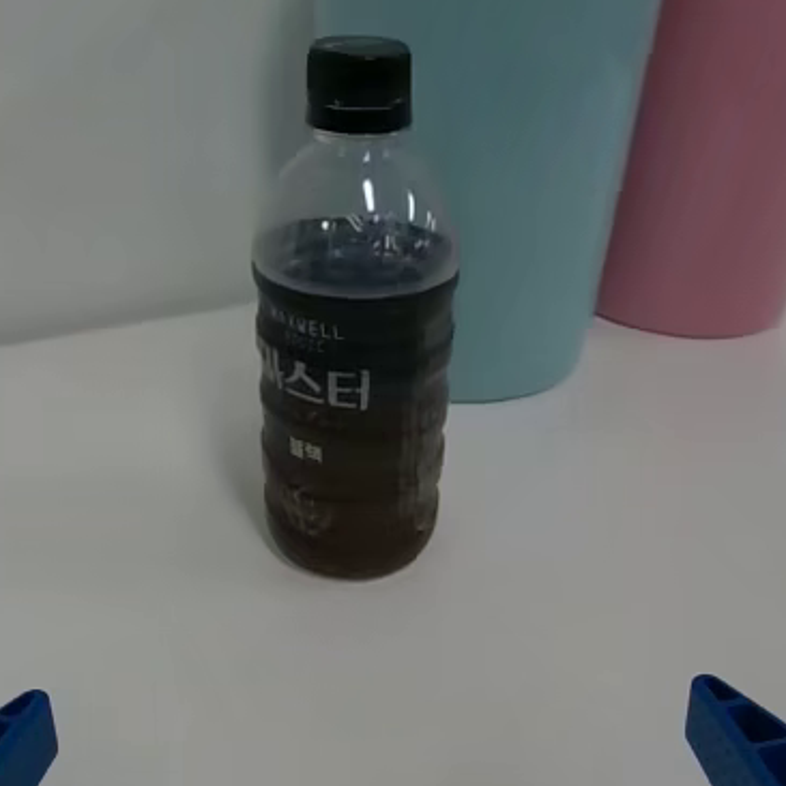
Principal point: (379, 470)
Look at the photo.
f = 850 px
Camera-frame coordinates of the PET bottle (x right, y up, z backward), in inches?
(-0.4, 1.6, -10.3)
